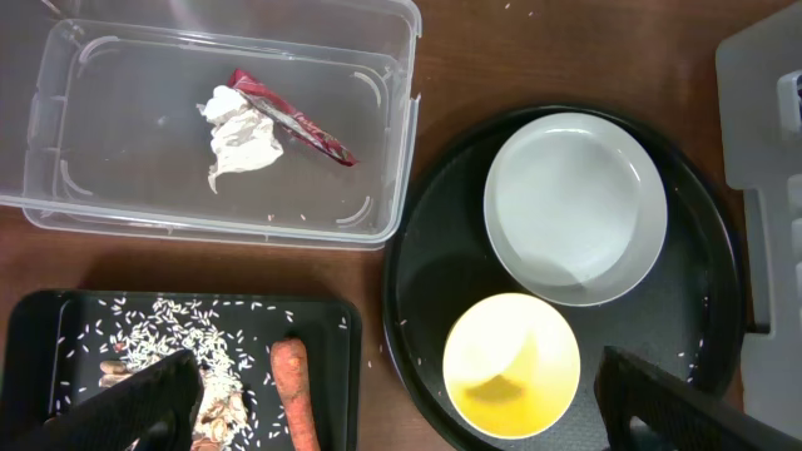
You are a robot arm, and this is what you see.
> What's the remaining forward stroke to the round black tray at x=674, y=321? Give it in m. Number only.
0.256
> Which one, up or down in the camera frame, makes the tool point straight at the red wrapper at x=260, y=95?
up
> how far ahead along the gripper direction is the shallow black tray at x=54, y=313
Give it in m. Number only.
0.200
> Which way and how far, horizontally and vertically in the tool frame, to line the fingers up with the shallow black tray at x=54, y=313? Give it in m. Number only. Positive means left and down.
0.292, 0.143
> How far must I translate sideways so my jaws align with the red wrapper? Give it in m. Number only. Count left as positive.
0.124
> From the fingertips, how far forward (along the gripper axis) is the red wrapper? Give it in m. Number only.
0.297
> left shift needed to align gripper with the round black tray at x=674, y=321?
no
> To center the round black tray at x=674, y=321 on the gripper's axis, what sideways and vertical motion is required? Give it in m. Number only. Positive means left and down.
-0.278, 0.196
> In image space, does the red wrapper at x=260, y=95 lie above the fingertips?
yes
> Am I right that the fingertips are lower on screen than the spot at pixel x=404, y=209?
yes
